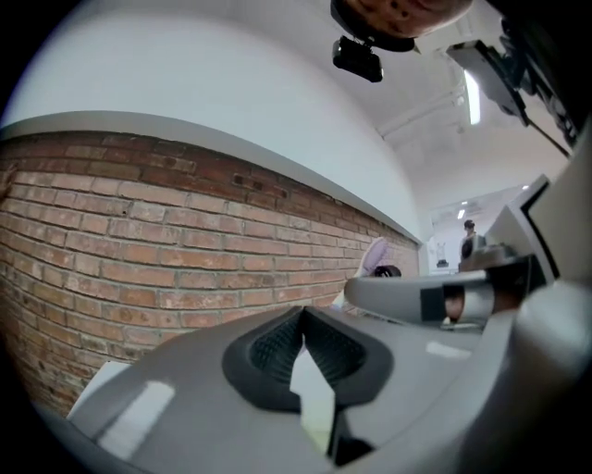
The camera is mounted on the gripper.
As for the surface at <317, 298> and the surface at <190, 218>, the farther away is the surface at <317, 298>.
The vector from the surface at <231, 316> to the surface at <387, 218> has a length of 1.11 m.
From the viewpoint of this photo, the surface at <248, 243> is 0.44 m away.
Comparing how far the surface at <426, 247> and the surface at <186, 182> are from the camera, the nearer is the surface at <186, 182>.
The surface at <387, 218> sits 0.94 m from the camera.
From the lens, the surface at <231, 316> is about 0.37 m away.
